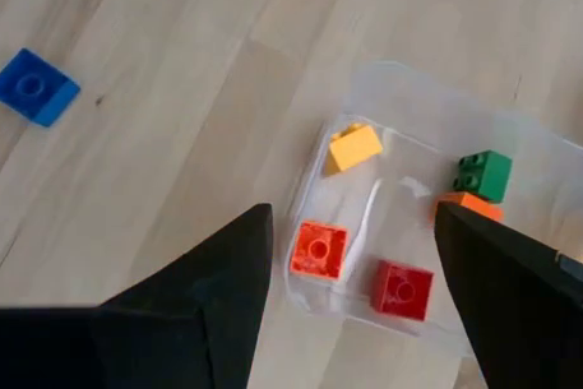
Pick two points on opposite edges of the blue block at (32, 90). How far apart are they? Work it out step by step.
Actual size ≈ 3.2 cm
Edges: (18, 112), (50, 64)
Apparent size = √((50 − 18)² + (112 − 64)²) = 58 px
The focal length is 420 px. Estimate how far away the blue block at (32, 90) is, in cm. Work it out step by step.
Depth = focal length × actual size ÷ apparent size = 420 × 3.2 ÷ 58 = 23.2 cm
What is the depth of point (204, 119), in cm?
27.8
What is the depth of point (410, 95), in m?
0.251
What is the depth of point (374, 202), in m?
0.297
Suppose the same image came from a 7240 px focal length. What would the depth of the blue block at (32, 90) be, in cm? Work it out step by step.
Depth = focal length × actual size ÷ apparent size = 7240 × 3.2 ÷ 58 = 399.4 cm
